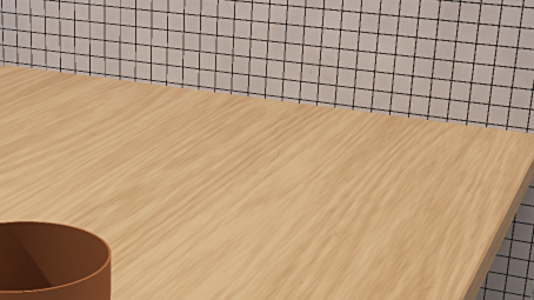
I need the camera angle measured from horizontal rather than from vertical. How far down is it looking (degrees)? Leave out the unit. 17
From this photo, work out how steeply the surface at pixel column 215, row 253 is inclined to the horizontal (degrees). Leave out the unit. 0
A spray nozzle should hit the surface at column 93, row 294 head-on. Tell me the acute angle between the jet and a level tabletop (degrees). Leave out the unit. 0
